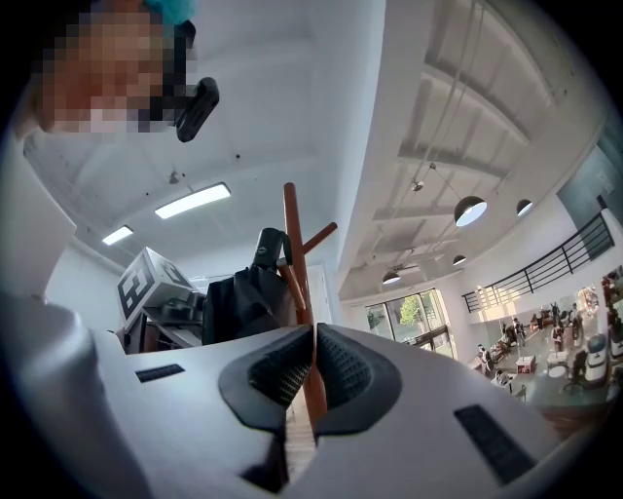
Where along the depth axis is the spot at (x=372, y=193), counting from the camera? No need to be exact.
1.0 metres.

camera distance: the spot at (x=205, y=215) less than the spot at (x=228, y=162)?
No.

Is the spot at (x=317, y=219) at a shallower depth than the spot at (x=317, y=178)?
No.

Please tell me the depth of the spot at (x=201, y=146) as seen from the camera. No need to be exact.
1.6 metres.

What is the distance between the camera and the spot at (x=345, y=184)? No need to be exact.
1.3 metres.

How far do you reckon the spot at (x=317, y=178) is from the spot at (x=205, y=215)? No need to be exact.
2.2 metres.

Can you measure the spot at (x=345, y=184) to the spot at (x=317, y=219)? No need to be exact.
1.5 metres.

